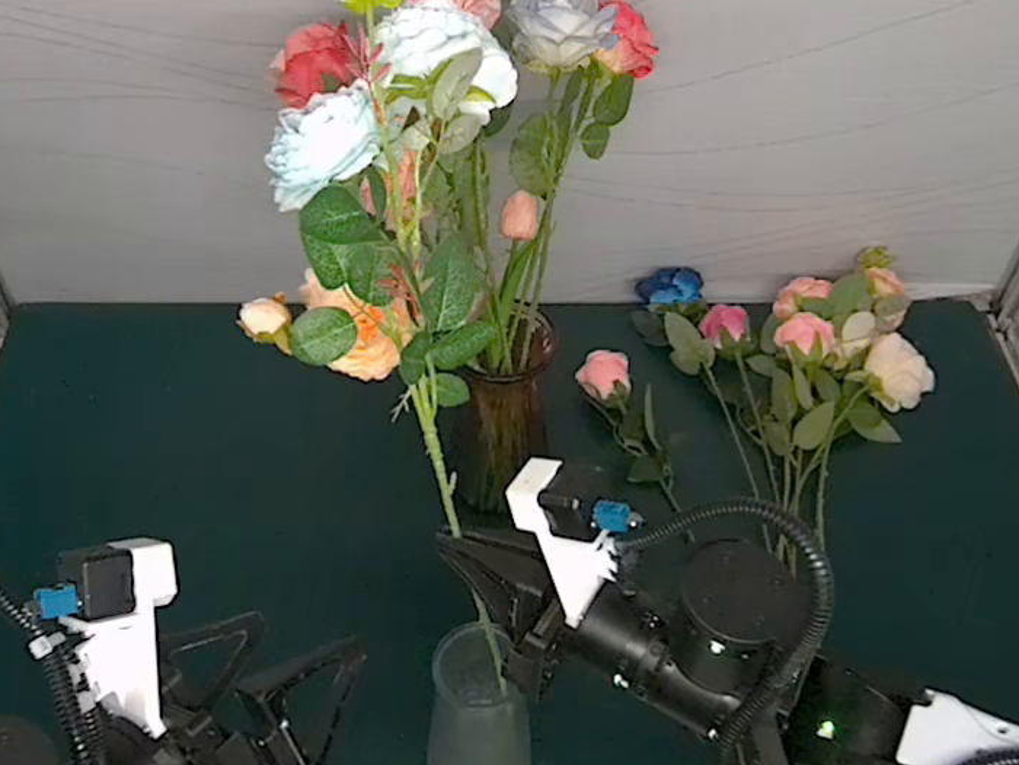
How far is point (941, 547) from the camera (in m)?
1.040
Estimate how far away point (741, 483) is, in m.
1.081
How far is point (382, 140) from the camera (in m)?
0.529
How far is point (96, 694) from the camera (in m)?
0.507
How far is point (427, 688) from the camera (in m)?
0.735
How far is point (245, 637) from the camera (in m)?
0.624
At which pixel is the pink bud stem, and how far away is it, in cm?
(517, 212), 90.2 cm
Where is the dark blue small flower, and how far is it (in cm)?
(668, 284), 120.2 cm
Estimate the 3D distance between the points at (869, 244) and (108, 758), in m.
1.025
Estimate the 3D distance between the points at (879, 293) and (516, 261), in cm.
50.2
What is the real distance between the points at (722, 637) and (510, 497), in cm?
13.0
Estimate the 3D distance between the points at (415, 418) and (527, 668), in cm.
15.1
